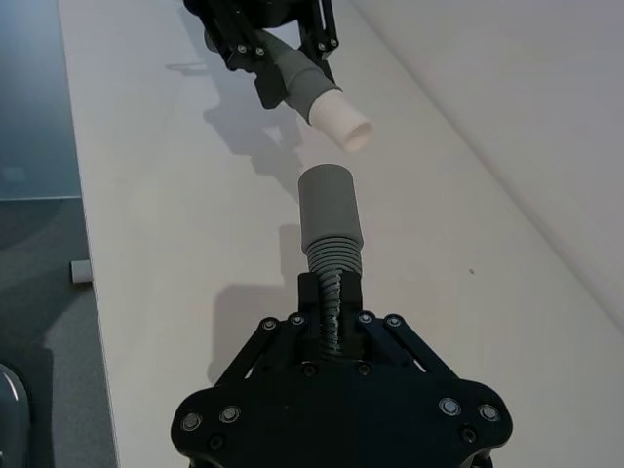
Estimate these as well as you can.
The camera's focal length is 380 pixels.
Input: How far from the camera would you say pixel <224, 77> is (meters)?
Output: 0.429 m
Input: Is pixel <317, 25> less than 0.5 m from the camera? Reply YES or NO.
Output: YES
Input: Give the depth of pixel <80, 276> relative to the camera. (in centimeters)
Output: 109.4 cm
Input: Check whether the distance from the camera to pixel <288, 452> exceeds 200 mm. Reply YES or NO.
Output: NO
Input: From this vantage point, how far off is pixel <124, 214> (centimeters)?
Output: 29.9 cm
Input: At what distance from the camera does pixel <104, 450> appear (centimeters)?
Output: 88.5 cm
